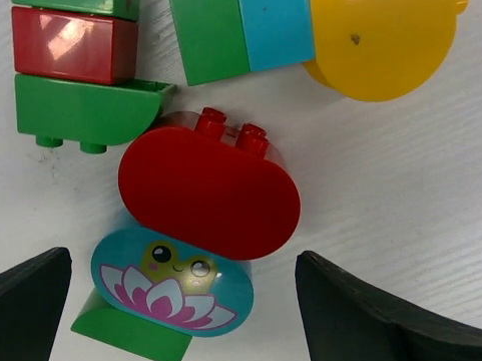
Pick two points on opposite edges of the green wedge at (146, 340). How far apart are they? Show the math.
Physical span: about 4.4 cm
Opposite edges: (83, 310), (182, 358)
Span in the image = sqrt((182 - 83)^2 + (358 - 310)^2) = 110 px
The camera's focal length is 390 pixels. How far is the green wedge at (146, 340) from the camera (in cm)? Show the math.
Distance = focal length * physical span / span in the image = 390 * 4.4 / 110 = 15.6 cm
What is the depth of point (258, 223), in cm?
13.3
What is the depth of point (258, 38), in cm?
11.1
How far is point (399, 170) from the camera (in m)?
0.154
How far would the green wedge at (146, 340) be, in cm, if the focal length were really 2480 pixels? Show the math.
Distance = focal length * physical span / span in the image = 2480 * 4.4 / 110 = 99.2 cm
